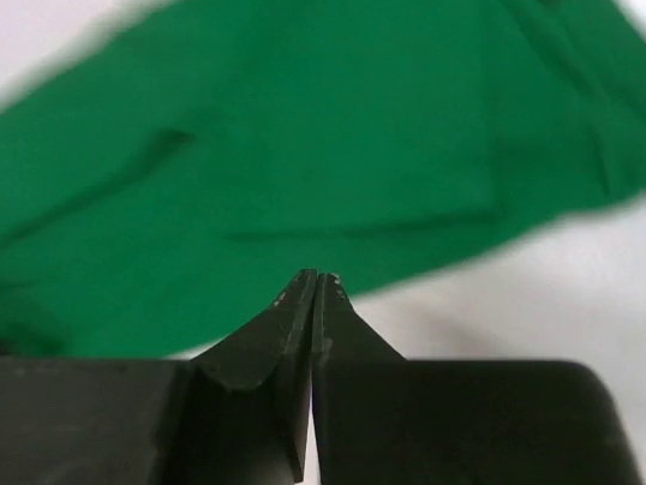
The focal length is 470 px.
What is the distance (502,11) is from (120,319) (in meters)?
0.332

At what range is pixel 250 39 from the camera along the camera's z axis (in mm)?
302

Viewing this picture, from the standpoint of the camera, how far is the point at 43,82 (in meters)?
0.380

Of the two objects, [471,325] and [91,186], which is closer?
[471,325]

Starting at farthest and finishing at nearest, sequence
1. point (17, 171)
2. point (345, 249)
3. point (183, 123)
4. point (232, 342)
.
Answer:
point (17, 171)
point (183, 123)
point (345, 249)
point (232, 342)

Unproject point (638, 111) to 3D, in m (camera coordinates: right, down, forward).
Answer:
(0.153, -0.064, 0.220)

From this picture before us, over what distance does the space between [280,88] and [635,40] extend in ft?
0.636

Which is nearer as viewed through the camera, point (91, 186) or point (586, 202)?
point (586, 202)

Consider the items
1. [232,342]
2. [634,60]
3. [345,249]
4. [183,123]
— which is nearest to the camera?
[232,342]

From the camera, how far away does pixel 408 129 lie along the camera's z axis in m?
0.266

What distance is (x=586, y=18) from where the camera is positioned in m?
0.226

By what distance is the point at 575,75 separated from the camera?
230 millimetres

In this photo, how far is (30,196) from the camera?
395 mm

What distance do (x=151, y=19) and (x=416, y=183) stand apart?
8.86 inches

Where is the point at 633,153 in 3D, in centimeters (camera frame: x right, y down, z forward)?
(15.2, -4.4, 22.3)

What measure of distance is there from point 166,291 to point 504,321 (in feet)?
0.759

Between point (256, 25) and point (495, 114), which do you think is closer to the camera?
point (495, 114)

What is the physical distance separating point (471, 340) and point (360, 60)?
0.567 ft

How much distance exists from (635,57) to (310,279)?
7.97 inches

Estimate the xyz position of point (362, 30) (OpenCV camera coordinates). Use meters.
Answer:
(0.023, -0.125, 0.272)

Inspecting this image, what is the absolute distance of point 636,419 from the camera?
23.0cm

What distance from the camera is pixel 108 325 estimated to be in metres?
0.370

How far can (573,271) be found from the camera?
237mm
